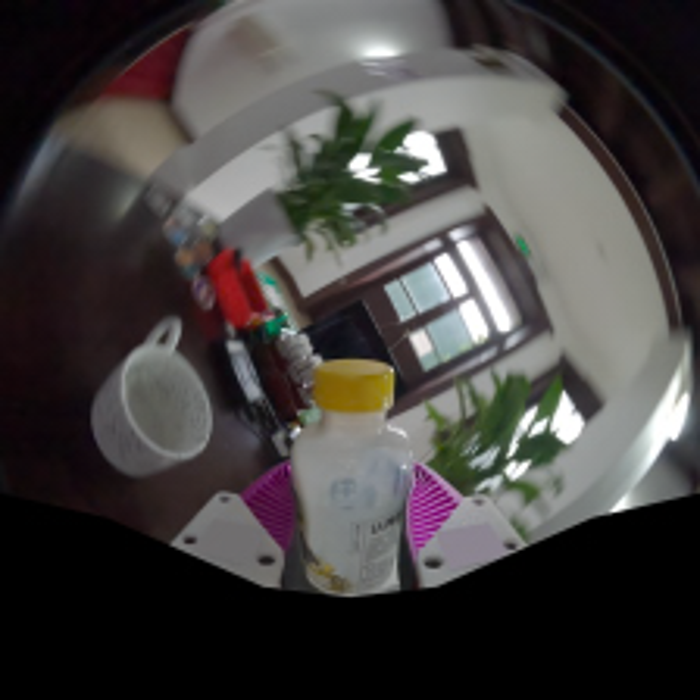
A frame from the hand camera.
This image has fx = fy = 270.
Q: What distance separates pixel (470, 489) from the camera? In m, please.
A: That's 0.488 m.
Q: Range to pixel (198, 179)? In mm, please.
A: Looks like 927 mm.
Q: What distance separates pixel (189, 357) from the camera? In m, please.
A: Its depth is about 0.309 m.
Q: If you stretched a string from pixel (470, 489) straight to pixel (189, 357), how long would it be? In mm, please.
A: They're about 575 mm apart.
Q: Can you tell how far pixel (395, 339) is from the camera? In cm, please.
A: Depth: 343.5 cm.
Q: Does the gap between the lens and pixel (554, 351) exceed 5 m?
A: No
